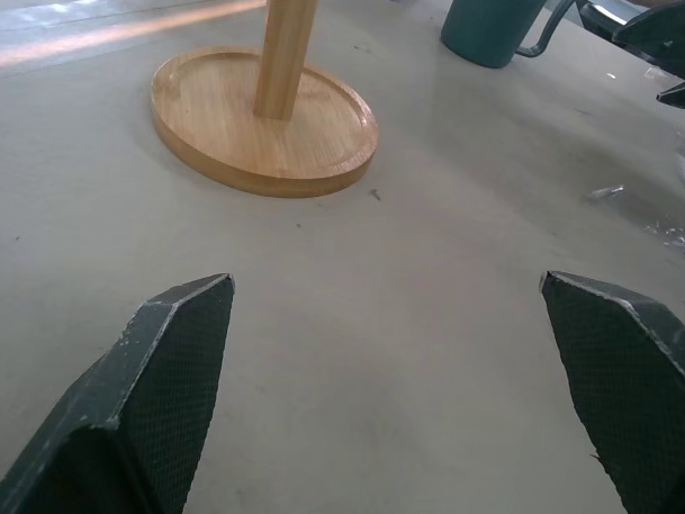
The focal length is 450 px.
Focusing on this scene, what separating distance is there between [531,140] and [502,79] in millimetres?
101

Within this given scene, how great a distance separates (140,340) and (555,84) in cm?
47.3

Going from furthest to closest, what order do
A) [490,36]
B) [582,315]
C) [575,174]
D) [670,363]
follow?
[490,36] → [575,174] → [582,315] → [670,363]

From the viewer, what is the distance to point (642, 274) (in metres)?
0.252

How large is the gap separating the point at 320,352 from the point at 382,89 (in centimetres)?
22.4

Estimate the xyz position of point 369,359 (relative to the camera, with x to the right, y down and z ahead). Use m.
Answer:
(0.010, 0.037, 0.158)

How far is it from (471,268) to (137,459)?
0.179 m

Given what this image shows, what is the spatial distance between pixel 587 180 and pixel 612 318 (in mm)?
279

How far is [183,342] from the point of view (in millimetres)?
73

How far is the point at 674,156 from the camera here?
15.46 inches

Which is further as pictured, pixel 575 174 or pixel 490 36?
pixel 490 36

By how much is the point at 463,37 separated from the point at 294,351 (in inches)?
13.95

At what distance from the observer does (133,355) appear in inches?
2.51

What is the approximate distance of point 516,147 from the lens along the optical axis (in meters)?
0.315

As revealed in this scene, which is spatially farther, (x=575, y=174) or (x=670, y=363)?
(x=575, y=174)

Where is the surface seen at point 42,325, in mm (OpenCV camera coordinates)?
(-91, 21, 134)

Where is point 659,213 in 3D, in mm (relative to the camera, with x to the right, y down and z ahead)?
(228, -32, 312)

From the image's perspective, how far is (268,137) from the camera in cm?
22.1

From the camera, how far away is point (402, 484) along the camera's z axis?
13.0 centimetres

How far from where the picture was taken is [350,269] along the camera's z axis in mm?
190

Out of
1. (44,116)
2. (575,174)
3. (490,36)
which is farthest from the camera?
(490,36)

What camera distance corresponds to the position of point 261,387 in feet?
0.452

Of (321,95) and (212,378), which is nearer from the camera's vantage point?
(212,378)
